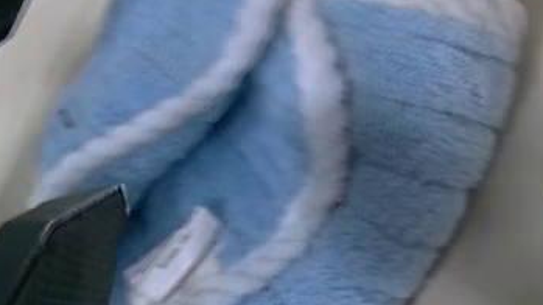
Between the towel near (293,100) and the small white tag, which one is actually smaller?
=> small white tag
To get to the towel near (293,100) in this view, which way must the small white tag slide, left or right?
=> right
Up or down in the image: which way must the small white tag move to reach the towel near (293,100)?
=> up
